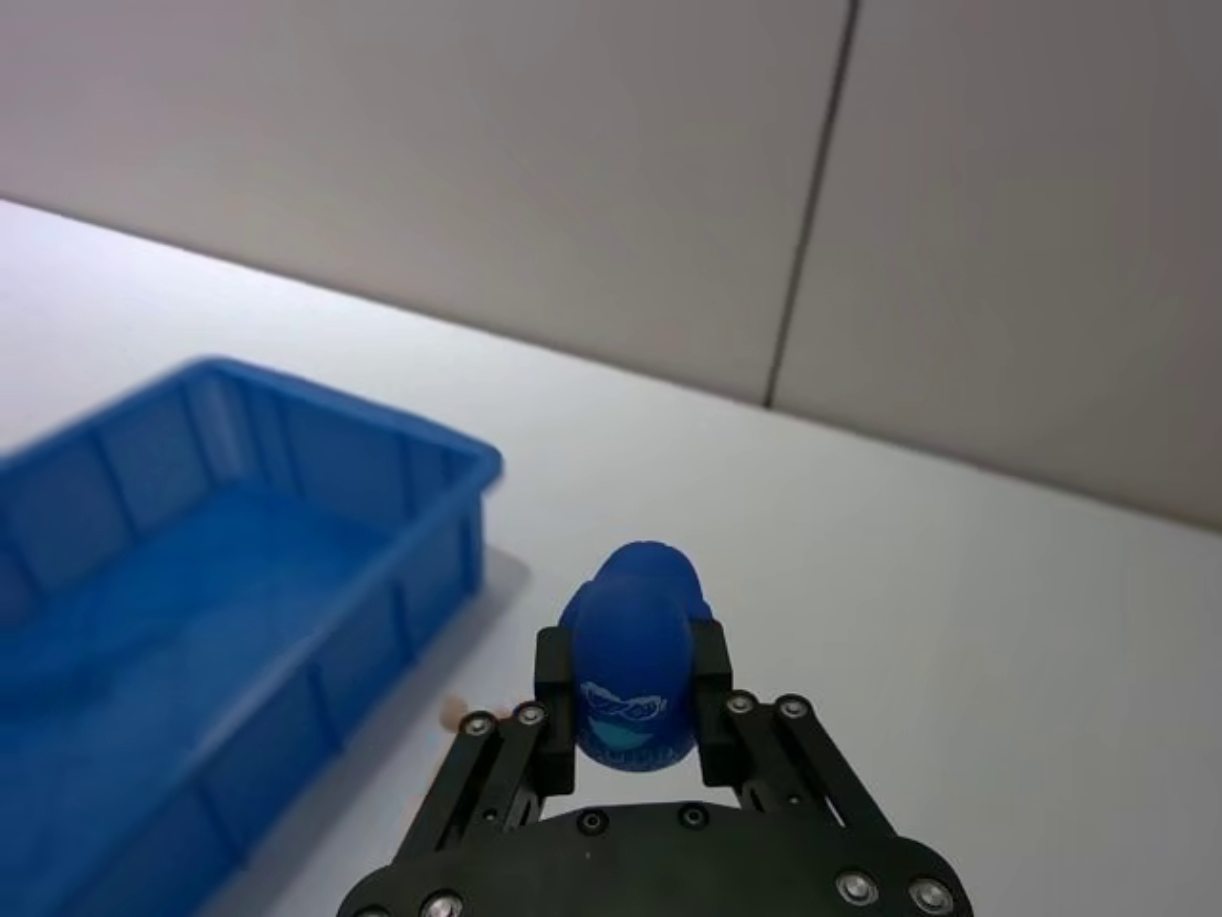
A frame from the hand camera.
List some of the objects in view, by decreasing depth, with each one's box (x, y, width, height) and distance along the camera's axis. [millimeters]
1. blue plastic bin: [0, 359, 500, 558]; 351 mm
2. small beige object: [439, 695, 31, 39]; 303 mm

